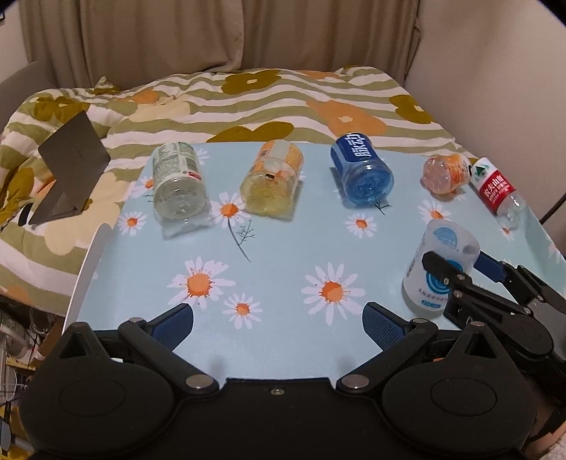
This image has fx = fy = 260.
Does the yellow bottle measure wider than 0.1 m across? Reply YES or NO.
NO
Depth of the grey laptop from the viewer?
~0.517 m
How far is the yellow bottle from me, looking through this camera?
~0.273 m
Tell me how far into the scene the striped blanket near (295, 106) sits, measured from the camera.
~0.774 m
